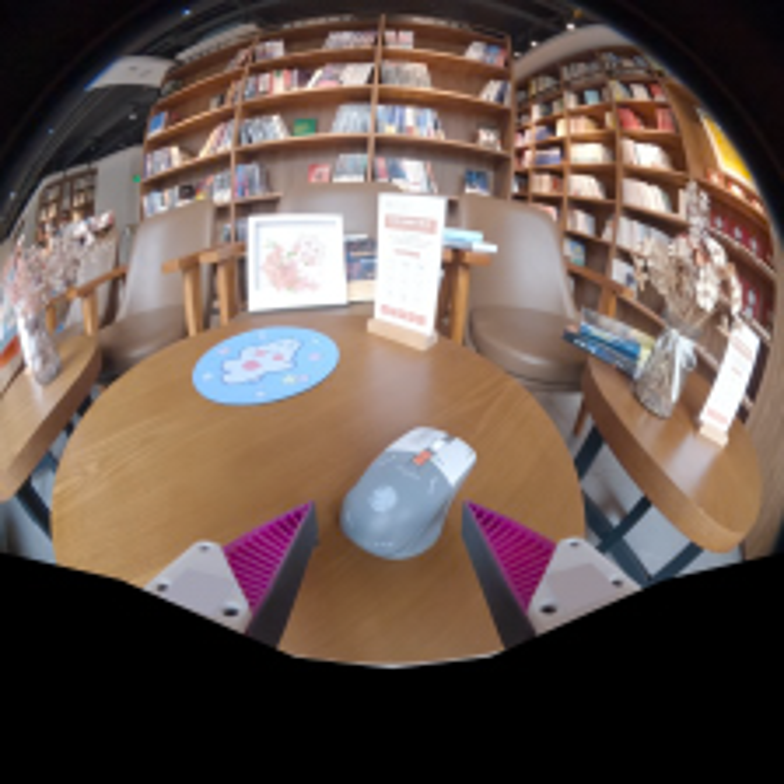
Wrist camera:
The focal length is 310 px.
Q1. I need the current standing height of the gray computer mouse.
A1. 0.039 metres.

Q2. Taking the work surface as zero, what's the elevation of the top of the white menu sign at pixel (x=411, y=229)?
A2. 0.205 metres.

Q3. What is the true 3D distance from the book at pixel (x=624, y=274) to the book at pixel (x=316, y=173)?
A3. 2.374 metres.

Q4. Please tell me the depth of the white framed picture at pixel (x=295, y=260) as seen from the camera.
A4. 0.794 metres.

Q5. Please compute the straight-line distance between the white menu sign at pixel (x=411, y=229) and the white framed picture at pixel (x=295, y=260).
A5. 0.543 metres.

